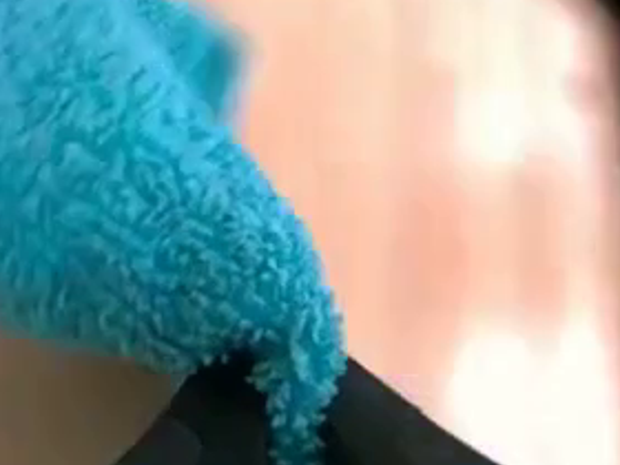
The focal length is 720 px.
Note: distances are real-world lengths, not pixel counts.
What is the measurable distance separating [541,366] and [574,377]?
1.14 inches

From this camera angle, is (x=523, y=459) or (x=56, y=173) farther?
(x=523, y=459)

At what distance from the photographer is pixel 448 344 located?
0.917 ft

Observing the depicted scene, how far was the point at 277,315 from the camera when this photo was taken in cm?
8.6

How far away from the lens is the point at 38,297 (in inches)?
3.36

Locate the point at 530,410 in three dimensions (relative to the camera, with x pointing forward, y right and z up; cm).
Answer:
(31.2, 8.9, -7.4)

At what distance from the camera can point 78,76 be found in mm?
91

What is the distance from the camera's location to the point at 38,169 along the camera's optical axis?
8.6 centimetres

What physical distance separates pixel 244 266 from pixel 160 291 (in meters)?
0.011

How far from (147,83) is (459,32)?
0.899 feet

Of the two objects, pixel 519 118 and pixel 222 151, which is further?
pixel 519 118

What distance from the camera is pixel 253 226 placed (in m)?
0.087

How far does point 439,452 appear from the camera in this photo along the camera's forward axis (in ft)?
0.232

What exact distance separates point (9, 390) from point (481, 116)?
0.252m

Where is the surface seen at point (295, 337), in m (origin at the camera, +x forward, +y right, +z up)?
(0.086, -0.002, -0.012)

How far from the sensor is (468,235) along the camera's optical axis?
0.308 metres

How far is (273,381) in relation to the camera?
0.084m

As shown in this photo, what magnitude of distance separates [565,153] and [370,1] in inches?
6.15

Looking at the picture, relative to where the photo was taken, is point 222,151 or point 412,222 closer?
point 222,151

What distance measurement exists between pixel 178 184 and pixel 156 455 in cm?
3.4

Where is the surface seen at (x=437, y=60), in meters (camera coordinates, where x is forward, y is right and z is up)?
(0.323, 0.053, 0.074)

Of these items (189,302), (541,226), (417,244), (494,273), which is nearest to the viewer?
(189,302)

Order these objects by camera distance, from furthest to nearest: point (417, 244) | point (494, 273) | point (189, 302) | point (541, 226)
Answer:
point (541, 226), point (494, 273), point (417, 244), point (189, 302)
